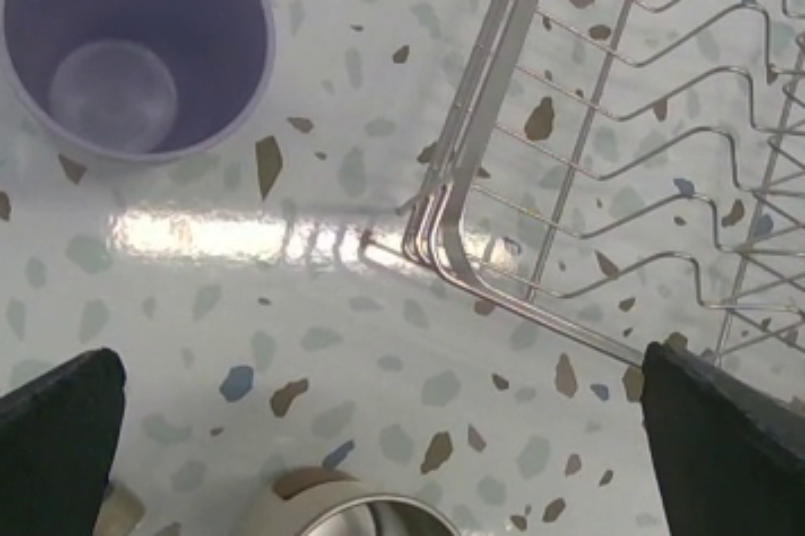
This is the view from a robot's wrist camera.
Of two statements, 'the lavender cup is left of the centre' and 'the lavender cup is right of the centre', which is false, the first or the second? the second
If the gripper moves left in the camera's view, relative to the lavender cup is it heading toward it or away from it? toward it
